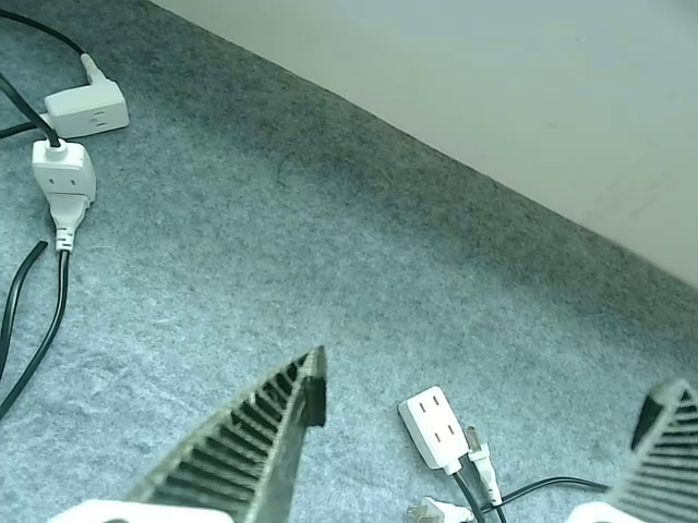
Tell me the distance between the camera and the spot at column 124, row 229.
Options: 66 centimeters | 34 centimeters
34 centimeters
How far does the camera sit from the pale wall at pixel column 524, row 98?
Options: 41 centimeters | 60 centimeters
41 centimeters
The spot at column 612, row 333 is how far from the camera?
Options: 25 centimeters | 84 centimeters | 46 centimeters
46 centimeters
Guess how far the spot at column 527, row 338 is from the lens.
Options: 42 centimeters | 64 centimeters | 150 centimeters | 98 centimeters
42 centimeters
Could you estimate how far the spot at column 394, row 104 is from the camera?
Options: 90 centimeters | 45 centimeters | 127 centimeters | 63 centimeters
45 centimeters
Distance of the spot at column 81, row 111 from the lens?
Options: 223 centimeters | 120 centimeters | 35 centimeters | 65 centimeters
35 centimeters
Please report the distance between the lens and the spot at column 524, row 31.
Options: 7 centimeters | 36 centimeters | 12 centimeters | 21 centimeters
36 centimeters
